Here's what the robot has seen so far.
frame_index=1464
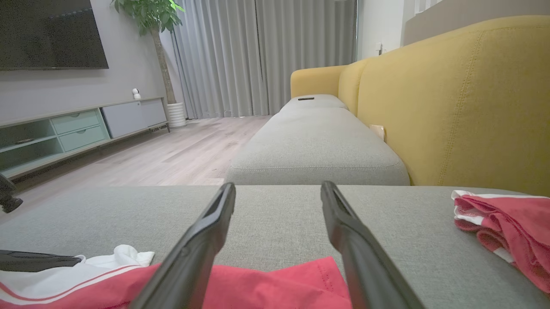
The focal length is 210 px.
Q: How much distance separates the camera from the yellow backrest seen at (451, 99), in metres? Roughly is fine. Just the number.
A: 0.46
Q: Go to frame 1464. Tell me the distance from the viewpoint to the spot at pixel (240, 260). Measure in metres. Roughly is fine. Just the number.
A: 0.24
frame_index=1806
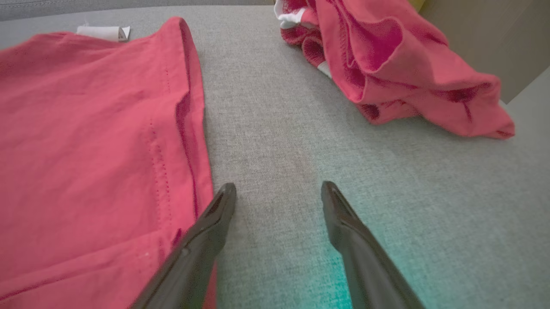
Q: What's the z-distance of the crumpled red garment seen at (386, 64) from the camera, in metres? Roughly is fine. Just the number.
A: 0.10
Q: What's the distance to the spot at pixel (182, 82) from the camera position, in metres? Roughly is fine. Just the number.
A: 0.13
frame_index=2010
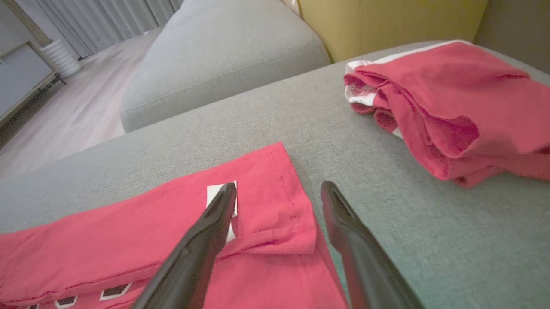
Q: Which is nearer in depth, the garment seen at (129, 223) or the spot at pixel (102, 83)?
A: garment seen at (129, 223)
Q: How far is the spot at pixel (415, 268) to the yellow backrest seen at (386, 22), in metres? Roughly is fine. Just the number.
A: 0.46
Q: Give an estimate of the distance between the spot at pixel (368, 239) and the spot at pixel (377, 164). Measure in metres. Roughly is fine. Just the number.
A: 0.12
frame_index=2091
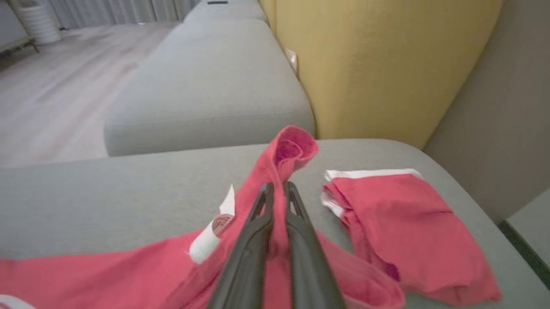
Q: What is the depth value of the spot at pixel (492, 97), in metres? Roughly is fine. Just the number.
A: 0.42
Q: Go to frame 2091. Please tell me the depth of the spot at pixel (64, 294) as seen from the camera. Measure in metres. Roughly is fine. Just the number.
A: 0.18
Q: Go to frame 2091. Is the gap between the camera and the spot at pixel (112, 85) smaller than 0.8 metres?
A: No.
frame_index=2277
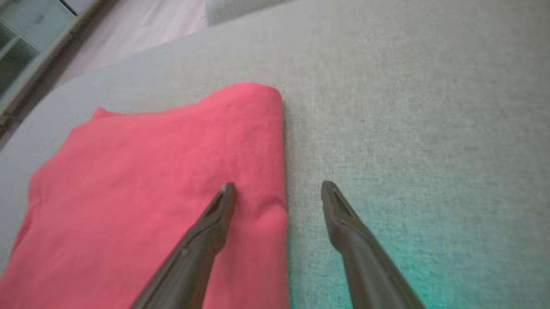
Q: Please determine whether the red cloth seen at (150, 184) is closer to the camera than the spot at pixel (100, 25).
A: Yes.
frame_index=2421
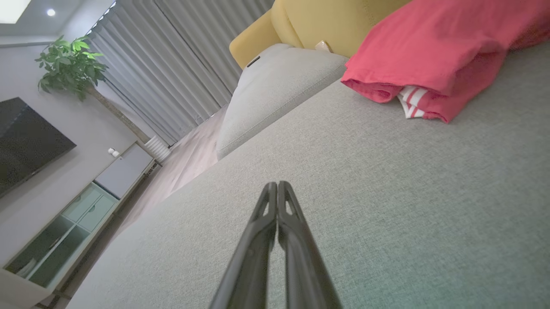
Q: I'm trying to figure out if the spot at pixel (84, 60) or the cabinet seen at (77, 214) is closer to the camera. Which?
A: cabinet seen at (77, 214)
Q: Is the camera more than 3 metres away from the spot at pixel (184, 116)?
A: Yes.
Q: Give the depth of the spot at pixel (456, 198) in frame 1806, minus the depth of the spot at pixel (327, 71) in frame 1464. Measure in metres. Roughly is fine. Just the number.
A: -2.46
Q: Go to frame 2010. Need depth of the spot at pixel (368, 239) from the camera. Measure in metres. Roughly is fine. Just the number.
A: 0.07
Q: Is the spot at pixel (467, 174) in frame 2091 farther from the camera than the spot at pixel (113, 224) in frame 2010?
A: Yes.
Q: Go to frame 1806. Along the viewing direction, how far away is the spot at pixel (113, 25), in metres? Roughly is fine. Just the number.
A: 0.18
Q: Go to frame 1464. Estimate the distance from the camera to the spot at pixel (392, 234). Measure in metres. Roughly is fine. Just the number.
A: 0.26
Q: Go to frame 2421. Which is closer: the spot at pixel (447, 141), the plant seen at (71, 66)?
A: spot at pixel (447, 141)
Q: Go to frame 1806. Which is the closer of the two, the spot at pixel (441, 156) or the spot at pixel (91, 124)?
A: spot at pixel (91, 124)
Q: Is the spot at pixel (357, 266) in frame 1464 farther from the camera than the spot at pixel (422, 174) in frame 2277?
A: No.
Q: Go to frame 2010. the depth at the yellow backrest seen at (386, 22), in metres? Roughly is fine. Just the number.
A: 0.39
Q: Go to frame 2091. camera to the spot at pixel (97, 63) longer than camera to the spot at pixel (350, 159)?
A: Yes.
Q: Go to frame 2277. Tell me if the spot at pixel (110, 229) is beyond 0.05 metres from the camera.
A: Yes.
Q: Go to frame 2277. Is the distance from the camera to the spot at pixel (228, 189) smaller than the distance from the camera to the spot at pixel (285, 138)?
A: Yes.
